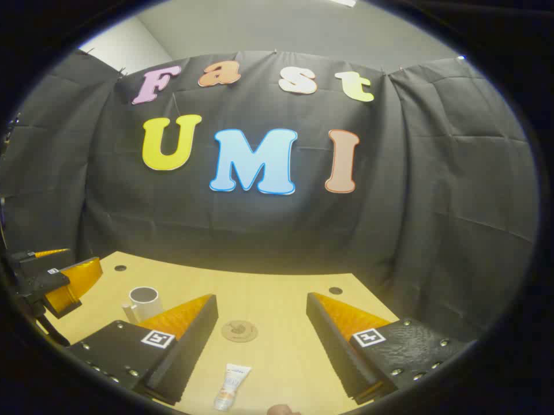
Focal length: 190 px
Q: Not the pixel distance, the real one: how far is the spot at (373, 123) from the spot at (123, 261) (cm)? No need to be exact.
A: 136 centimeters
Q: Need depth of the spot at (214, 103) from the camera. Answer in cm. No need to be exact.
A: 65 centimeters
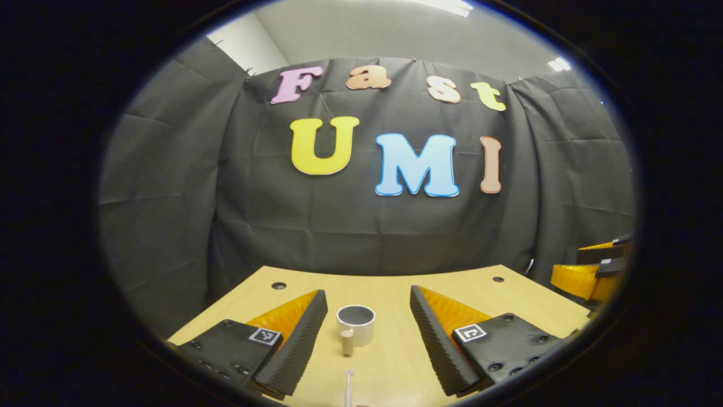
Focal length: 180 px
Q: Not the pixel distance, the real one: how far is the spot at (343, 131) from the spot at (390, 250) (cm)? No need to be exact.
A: 65 centimeters
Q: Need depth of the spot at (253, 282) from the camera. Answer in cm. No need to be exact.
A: 58 centimeters
